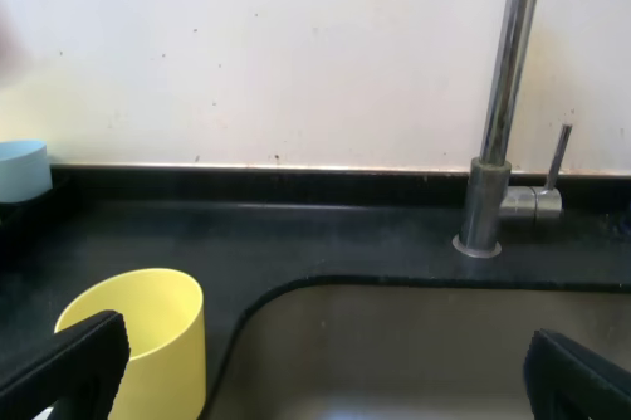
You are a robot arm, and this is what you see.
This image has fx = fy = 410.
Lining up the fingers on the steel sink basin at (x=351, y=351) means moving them 2.0 cm right and 23.9 cm down.
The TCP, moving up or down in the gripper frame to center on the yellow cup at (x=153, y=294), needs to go 10.2 cm down.
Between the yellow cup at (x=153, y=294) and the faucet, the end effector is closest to the yellow cup.
